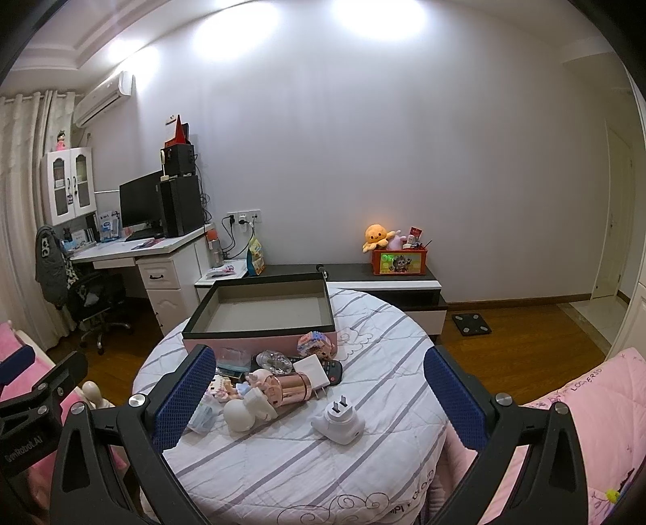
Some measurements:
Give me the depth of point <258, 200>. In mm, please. Approximately 1555 millimetres.
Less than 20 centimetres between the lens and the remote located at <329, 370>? Nope.
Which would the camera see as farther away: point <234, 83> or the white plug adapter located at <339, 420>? Point <234, 83>.
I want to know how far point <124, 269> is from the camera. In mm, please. Approximately 1847 millimetres.
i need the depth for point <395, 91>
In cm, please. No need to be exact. Approximately 119 centimetres.
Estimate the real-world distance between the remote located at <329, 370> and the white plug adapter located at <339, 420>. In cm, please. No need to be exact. Approximately 12 centimetres.
